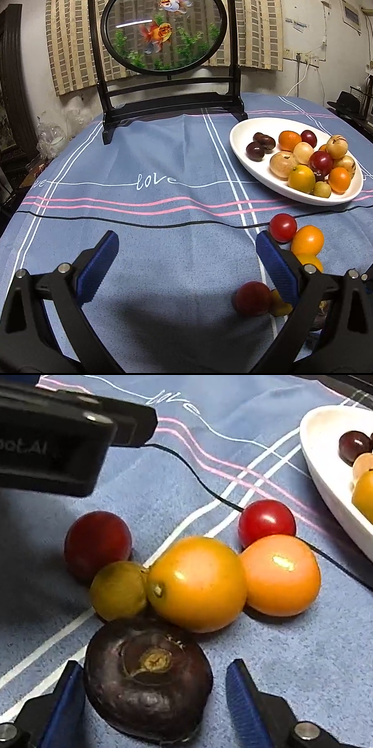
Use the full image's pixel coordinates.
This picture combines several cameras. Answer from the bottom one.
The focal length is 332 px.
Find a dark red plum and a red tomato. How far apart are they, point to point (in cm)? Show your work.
Dark red plum: at (97, 544), depth ≈ 13.9 cm
Red tomato: at (266, 519), depth ≈ 15.1 cm
Gap across the image ≈ 7.9 cm
Depth gap = 15.1 − 13.9 = 1.2 cm
Total distance = √(gap across the image² + depth gap²) = √(7.9² + 1.2²) = 8.0 cm
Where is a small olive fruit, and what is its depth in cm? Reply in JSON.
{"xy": [119, 589], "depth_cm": 12.7}
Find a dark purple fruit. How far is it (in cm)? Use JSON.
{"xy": [148, 690], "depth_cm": 10.3}
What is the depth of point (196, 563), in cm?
11.3
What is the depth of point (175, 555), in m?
0.12
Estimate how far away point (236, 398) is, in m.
0.29
